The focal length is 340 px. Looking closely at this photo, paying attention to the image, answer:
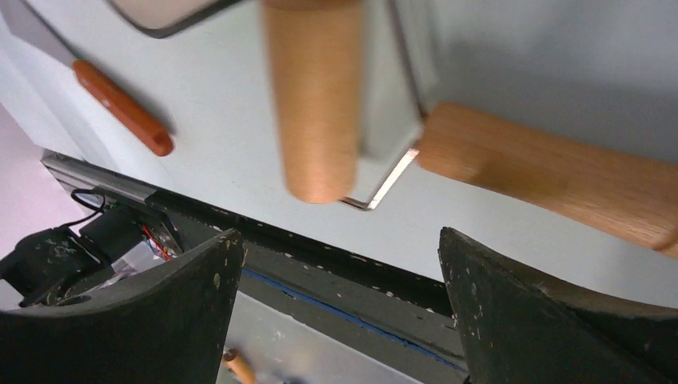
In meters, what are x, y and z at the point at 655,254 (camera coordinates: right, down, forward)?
(0.127, 0.025, 0.138)

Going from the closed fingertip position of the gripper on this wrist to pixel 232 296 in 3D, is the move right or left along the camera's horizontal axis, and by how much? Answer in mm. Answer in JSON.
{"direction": "left", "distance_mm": 41}

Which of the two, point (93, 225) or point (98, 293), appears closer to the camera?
point (98, 293)

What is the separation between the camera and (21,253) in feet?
1.292

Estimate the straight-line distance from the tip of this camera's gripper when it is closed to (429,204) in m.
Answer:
0.063

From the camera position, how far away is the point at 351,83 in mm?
140

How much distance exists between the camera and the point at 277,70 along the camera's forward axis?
13.7 centimetres

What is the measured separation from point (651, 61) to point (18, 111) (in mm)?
727

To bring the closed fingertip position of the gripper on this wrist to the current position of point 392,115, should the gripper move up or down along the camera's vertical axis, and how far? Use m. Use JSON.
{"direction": "up", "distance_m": 0.054}

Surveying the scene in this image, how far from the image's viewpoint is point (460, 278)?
0.396ft

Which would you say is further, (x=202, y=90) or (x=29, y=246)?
(x=29, y=246)

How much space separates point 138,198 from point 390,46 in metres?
0.417

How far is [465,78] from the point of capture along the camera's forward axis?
0.443ft

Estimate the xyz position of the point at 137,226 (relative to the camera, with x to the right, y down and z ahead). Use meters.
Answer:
(-0.285, 0.045, 0.476)

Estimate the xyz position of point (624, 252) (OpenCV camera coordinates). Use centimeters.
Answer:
(12.0, 2.5, 14.5)

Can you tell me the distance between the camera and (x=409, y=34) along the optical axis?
0.136 meters

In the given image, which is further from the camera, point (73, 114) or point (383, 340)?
point (73, 114)

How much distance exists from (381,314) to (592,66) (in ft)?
0.759

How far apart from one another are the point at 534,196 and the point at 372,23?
9.3cm

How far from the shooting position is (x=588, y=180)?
4.29 inches

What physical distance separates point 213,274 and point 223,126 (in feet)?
0.531

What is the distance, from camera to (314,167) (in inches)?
6.36

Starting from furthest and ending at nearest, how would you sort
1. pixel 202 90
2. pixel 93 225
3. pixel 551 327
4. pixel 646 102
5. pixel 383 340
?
pixel 93 225
pixel 383 340
pixel 202 90
pixel 646 102
pixel 551 327

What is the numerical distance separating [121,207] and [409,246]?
1.421ft

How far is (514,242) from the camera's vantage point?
0.173m

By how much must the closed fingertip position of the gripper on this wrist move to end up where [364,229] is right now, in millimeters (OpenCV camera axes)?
(16, 7, 84)

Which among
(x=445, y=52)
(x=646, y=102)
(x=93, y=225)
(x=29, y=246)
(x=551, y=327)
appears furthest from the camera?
(x=93, y=225)
